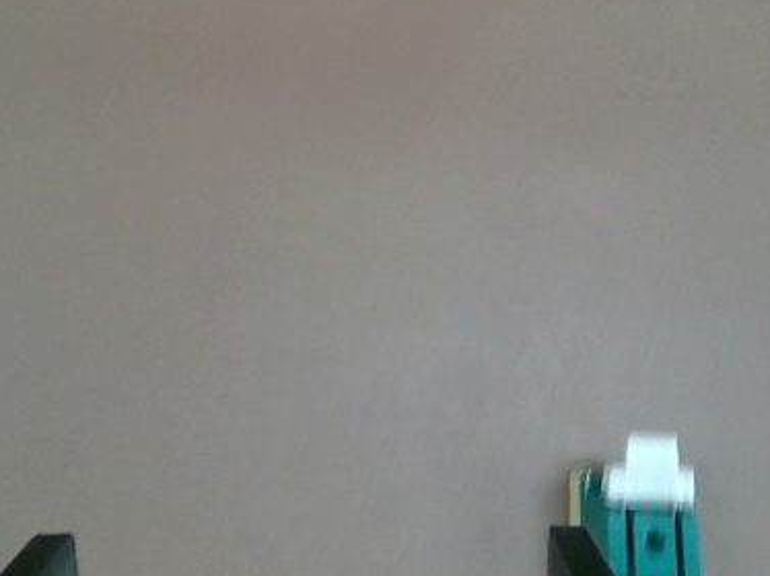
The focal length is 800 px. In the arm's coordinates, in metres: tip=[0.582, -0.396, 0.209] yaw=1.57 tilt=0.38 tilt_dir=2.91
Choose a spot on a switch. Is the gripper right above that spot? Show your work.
Switch: at (655, 533)
Going straight down, the gripper lands at: (305, 510)
Gap right in the picture ≈ 0.148 m
Gap up in the picture ≈ -0.011 m
Picture right, in the arm's axes = (cos(yaw), sin(yaw)) = (cos(1.57), sin(1.57)) = (0.001, 1.000)
Picture up, in the arm's axes = (-sin(yaw), cos(yaw)) = (-1.000, 0.001)
Move = gap right × picture right + gap up × picture up = 0.148 × (0.001, 1.000) + (-0.011) × (-1.000, 0.001) = (0.011, 0.148) m
Goal = tip + move = (0.582, -0.396) + (0.011, 0.148) = (0.593, -0.248) m
Distance to move = √(0.011² + 0.148²) = 0.148 m
Lined up (within 0.02 m)? 0.148 ≥ 0.02, so no
